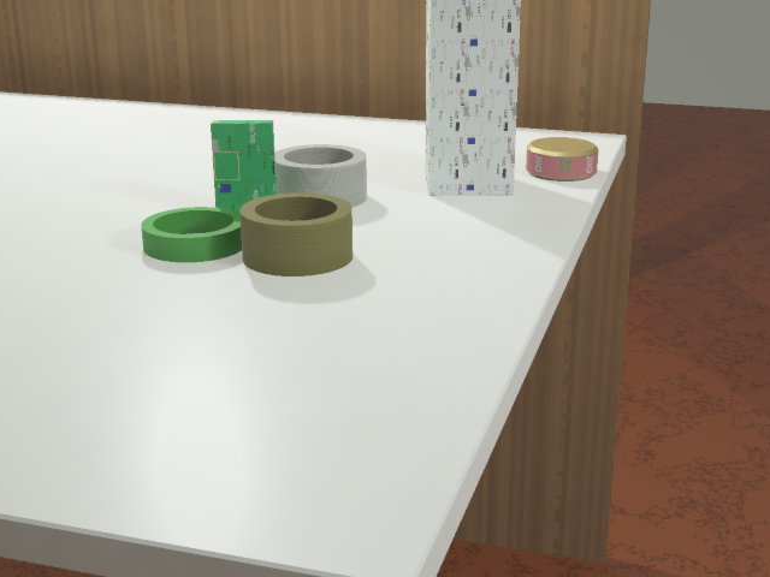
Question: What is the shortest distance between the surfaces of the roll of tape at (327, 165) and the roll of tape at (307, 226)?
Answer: About 9.2cm.

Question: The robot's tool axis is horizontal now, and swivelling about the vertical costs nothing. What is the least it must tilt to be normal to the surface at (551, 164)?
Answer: About 0°.

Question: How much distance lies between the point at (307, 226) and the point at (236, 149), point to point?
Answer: About 19.6cm.

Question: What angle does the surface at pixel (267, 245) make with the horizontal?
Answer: About 90°.

